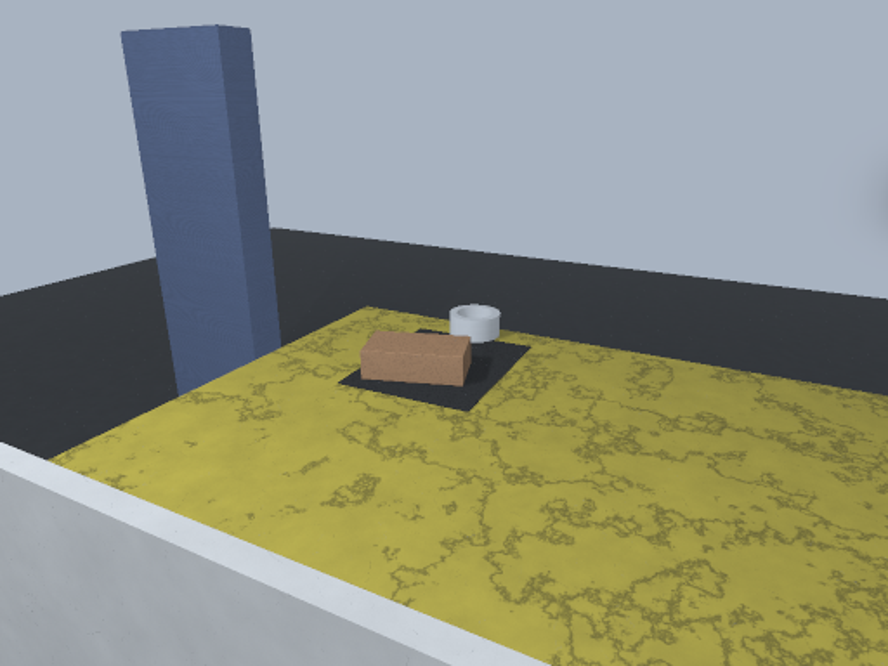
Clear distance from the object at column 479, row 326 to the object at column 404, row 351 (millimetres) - 109 mm
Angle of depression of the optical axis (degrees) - 20 degrees
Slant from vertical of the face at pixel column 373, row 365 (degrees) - 0 degrees
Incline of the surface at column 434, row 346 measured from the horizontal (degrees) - 1 degree
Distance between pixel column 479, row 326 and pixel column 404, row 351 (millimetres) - 234 mm
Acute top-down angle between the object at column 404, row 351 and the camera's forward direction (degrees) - 80 degrees
